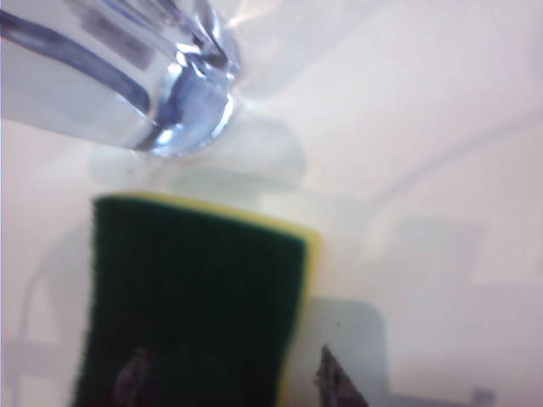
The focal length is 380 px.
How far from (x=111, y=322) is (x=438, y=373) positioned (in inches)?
4.94

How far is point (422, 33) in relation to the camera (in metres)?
0.129

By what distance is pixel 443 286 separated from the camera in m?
0.127

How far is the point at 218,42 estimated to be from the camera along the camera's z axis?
0.132 metres

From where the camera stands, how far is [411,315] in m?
0.130

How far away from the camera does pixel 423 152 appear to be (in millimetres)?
129

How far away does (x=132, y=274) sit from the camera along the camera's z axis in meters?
0.157

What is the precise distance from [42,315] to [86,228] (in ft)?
0.149

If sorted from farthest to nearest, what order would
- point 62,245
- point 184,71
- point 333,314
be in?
1. point 62,245
2. point 333,314
3. point 184,71

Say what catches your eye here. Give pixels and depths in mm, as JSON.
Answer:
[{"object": "sponge", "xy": [191, 297], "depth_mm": 150}]

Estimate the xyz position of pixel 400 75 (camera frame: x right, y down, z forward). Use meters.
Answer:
(0.042, -0.043, 0.131)

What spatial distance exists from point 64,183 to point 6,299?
0.062 meters

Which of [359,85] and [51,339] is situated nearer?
[359,85]

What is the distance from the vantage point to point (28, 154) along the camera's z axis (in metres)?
0.175

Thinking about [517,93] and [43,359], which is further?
[43,359]

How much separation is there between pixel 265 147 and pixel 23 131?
11.6 cm

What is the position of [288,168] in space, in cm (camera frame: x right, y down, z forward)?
(0.5, -1.3, 14.2)

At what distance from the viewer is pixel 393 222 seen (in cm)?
13.2
